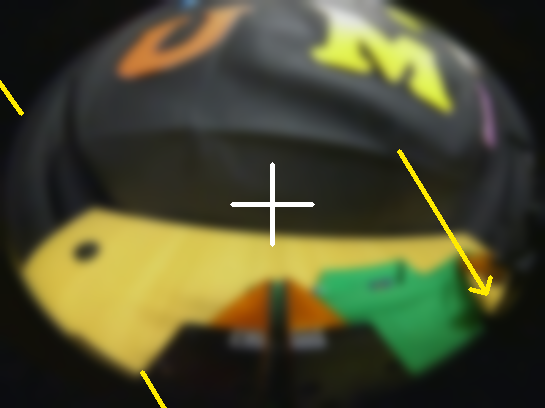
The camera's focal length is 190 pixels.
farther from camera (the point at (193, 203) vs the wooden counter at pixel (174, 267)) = point at (193, 203)
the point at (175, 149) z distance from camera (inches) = 9.2
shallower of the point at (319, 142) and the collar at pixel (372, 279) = collar at pixel (372, 279)
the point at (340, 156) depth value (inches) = 9.6
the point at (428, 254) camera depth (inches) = 9.2
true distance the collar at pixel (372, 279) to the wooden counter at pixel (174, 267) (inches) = 9.8
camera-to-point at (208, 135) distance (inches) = 9.1
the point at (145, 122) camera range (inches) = 8.2
